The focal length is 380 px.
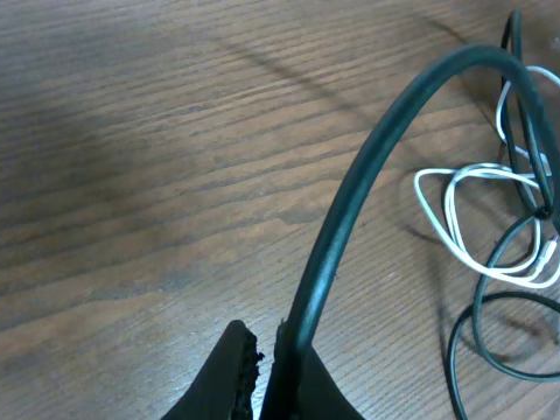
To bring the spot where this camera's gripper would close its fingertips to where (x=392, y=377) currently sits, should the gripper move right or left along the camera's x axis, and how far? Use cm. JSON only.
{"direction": "right", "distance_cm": 7.1}

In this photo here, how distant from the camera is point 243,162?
0.23 meters

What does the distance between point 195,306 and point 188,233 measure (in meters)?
0.04

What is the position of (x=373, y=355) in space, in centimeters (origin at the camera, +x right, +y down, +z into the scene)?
(5.5, 8.6, 22.6)

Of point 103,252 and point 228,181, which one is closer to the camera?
point 103,252

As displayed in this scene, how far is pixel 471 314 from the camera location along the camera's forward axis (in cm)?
25.2

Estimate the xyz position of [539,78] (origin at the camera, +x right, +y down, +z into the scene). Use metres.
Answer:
(0.223, -0.113, 0.332)

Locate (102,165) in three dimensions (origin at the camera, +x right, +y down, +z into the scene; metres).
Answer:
(-0.097, -0.025, 0.203)

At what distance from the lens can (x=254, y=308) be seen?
21.1 centimetres

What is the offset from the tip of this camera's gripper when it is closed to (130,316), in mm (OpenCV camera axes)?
(-72, 21, 95)

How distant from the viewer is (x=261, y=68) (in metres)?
0.25

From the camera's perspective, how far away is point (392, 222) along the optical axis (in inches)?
9.91

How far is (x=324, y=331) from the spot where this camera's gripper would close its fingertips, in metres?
0.13

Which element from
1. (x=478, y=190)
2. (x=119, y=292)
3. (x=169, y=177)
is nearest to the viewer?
(x=119, y=292)

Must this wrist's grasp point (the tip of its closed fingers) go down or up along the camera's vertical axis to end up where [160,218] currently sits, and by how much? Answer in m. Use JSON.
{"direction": "up", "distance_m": 0.029}

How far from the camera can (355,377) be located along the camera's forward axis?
0.22 meters

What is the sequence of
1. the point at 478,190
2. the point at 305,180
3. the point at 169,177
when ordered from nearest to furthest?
1. the point at 169,177
2. the point at 305,180
3. the point at 478,190

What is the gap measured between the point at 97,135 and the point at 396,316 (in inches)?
8.10

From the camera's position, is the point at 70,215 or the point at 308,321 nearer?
the point at 308,321

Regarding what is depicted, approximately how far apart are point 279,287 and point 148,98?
13.4cm

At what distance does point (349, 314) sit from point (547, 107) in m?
0.26

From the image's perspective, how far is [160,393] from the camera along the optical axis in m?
0.19

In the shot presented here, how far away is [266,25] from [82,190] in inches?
6.39

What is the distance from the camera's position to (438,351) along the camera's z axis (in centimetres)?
24.0

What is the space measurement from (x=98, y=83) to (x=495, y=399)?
12.27 inches

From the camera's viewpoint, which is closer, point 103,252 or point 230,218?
point 103,252

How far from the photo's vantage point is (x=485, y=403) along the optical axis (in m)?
0.24
